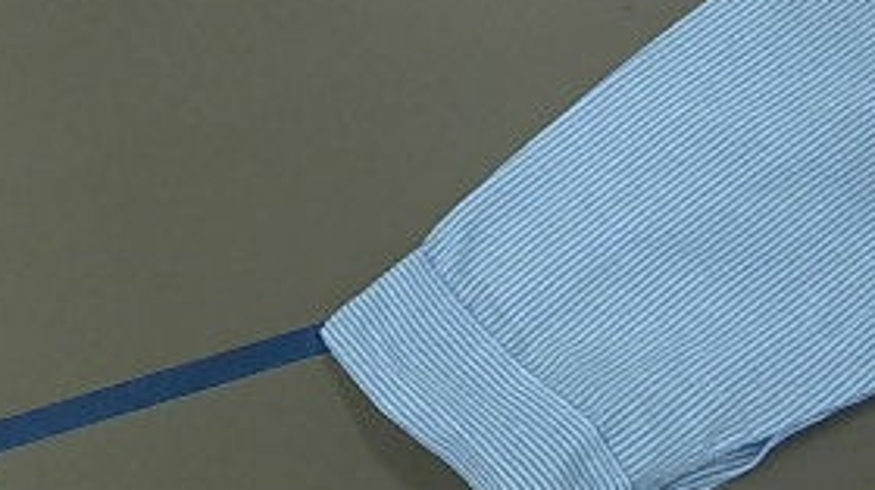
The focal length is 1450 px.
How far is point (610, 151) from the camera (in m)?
0.494
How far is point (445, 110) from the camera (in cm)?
49.7
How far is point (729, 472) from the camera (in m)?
0.469
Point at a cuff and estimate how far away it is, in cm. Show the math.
Pixel: (423, 357)
Endpoints: (448, 460), (533, 377)
Size in the image = sqrt((533 - 448)**2 + (460 - 377)**2) = 119 px
True size ~ 3.9 cm
Distance = focal length * true size / size in the image = 1450 * 3.9 / 119 = 47.5 cm
